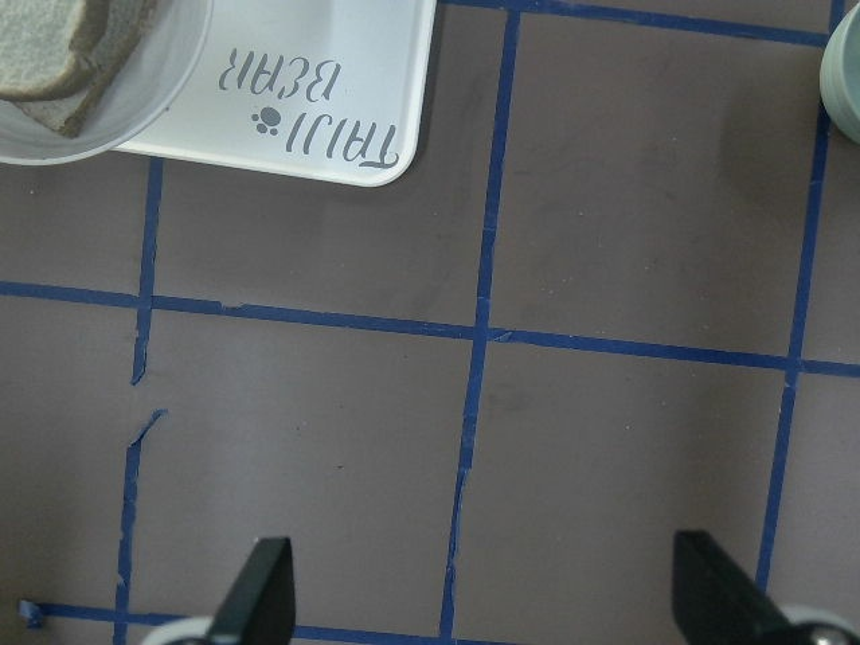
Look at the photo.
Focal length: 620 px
the bread at x=63, y=114 separation from fingertips (m): 0.360
